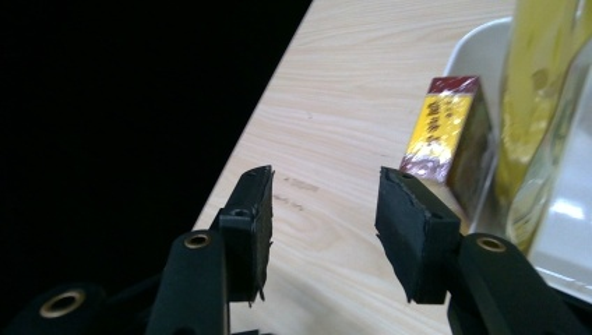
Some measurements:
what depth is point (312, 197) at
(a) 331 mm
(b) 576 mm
(a)

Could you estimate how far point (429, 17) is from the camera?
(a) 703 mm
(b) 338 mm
(b)

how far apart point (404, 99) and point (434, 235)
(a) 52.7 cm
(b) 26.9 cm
(b)

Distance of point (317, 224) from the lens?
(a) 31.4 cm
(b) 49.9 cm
(a)

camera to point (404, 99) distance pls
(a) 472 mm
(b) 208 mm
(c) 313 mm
(c)

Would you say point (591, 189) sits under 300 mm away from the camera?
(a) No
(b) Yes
(b)

